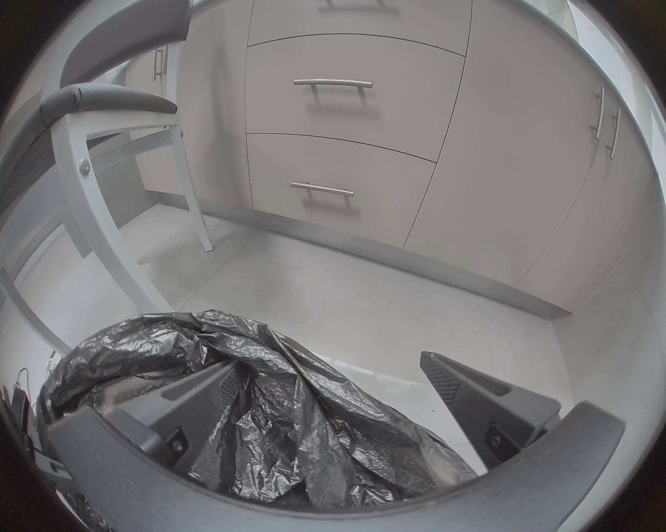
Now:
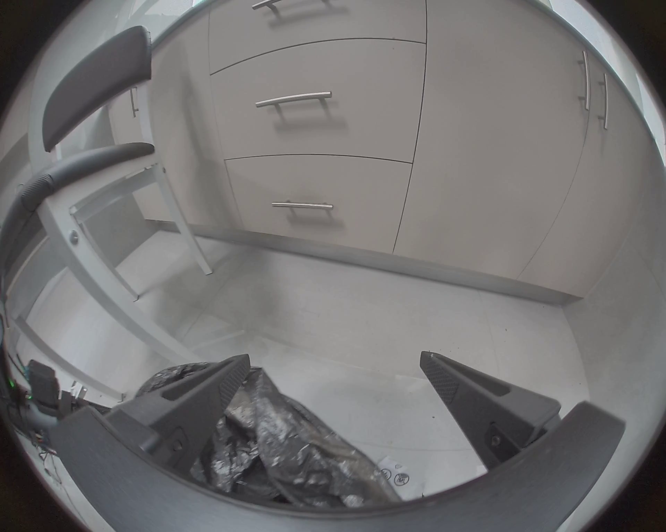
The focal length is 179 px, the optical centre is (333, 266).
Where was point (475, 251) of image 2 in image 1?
[480, 255]
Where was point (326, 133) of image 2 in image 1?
[358, 122]
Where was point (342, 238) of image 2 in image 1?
[355, 227]
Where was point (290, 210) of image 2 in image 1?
[308, 192]
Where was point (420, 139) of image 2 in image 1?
[446, 142]
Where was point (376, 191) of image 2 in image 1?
[398, 185]
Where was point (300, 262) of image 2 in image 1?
[306, 249]
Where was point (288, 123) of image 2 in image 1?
[322, 106]
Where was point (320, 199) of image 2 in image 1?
[340, 185]
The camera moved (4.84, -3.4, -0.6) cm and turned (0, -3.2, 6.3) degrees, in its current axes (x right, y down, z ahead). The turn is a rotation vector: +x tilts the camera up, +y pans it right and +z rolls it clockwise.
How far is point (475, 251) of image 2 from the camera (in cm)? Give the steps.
Same point in image 1: (480, 255)
Lens distortion: too large to triangulate
Estimated depth ≈ 36.5 cm
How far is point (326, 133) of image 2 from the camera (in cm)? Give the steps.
Same point in image 1: (358, 122)
Lens distortion: too large to triangulate
Estimated depth ≈ 29.8 cm
